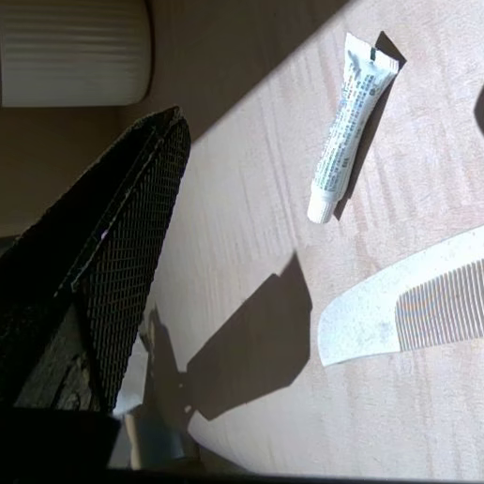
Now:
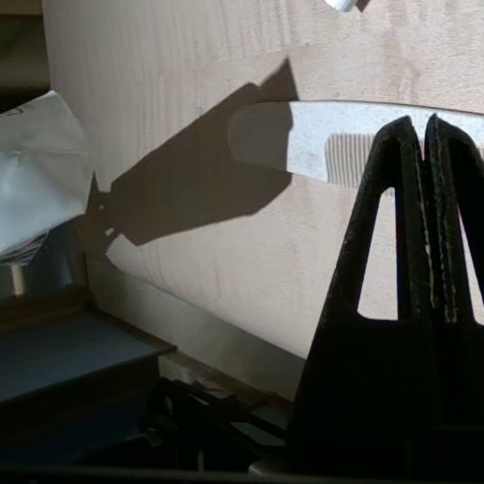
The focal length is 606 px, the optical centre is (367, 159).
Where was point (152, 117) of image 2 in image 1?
[211, 305]
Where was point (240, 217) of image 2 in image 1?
[279, 390]
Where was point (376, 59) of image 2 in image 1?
[352, 257]
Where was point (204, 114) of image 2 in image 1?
[247, 303]
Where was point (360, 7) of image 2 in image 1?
[337, 217]
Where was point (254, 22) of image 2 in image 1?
[272, 228]
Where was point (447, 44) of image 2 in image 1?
[394, 245]
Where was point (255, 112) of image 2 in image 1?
[280, 300]
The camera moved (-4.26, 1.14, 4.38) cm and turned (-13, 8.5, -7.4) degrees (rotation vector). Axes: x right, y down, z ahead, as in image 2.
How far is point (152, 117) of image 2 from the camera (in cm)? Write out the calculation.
Same point in image 1: (211, 305)
Lens distortion: small
Without the rotation = (211, 305) rotated by (13, -8.5, 7.4) degrees = (106, 141)
Shift in x = 106 − 152 = -46 px
Pixels from centre = 106 − 367 = -261 px
Depth = (focal length × move right − pixels from centre × move ahead) / shift = (606 × (-4.26) − (-261) × 4.38) / (-46) = (-2581.56 − (-1143.18)) / (-46) = -1438.38 / (-46) = 31.3 cm
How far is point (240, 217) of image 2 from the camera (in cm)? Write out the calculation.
Same point in image 1: (279, 390)
Lens distortion: small
Without the rotation = (279, 390) rotated by (13, -8.5, 7.4) degrees = (172, 230)
Shift in x = 172 − 240 = -68 px
Pixels from centre = 172 − 367 = -195 px
Depth = (focal length × move right − pixels from centre × move ahead) / shift = (606 × (-4.26) − (-195) × 4.38) / (-68) = (-2581.56 − (-854.1)) / (-68) = -1727.46 / (-68) = 25.4 cm
